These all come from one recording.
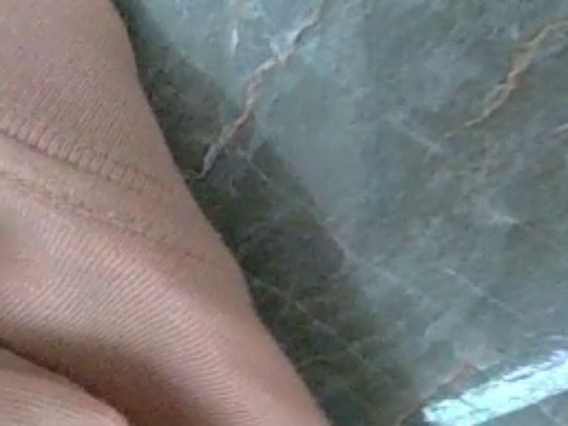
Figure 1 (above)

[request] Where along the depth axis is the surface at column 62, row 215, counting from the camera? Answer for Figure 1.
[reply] 10.8 centimeters
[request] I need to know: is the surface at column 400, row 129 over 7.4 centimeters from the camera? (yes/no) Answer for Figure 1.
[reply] yes
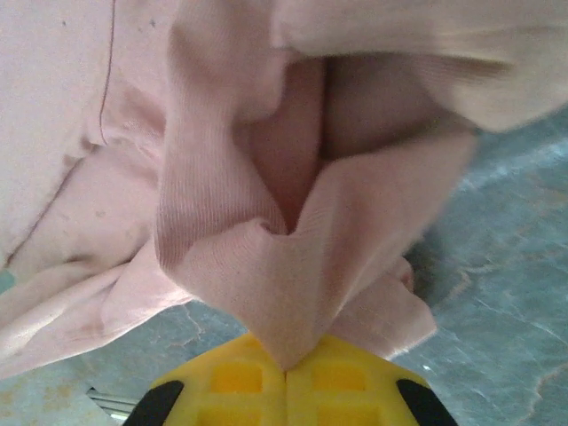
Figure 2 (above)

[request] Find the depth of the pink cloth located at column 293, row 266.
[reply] 7.9 centimeters
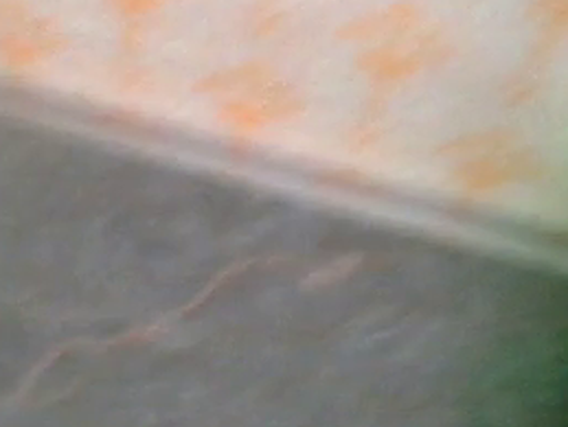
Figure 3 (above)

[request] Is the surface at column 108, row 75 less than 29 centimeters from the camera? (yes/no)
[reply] no
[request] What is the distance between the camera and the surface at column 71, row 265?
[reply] 44.5 centimeters
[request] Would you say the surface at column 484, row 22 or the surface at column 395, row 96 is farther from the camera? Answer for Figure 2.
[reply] the surface at column 395, row 96
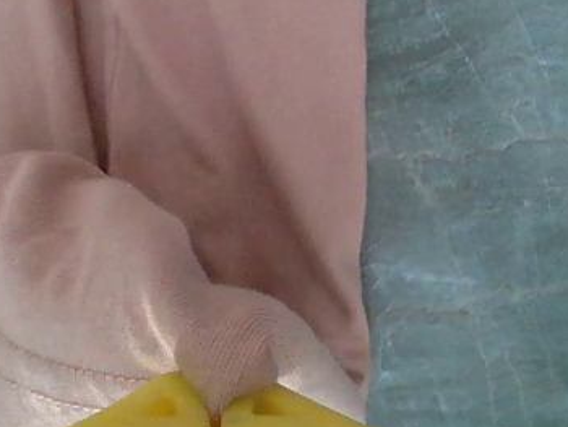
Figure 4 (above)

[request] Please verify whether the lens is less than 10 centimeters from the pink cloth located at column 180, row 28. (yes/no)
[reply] no
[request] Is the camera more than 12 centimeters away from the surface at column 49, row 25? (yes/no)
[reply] yes
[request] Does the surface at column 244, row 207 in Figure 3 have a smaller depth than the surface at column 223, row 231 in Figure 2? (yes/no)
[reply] no
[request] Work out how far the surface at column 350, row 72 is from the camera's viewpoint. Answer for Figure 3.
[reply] 46.7 centimeters
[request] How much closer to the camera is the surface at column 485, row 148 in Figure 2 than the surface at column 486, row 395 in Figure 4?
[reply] 11.3 centimeters
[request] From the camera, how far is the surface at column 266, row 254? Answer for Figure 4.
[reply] 21.6 centimeters
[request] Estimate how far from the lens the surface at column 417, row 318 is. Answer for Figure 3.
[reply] 46.4 centimeters
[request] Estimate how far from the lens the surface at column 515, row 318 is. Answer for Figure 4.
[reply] 21.9 centimeters
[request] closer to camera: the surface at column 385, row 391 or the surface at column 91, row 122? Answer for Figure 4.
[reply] the surface at column 91, row 122
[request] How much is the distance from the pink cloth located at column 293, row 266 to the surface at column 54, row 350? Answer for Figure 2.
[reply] 31.5 centimeters
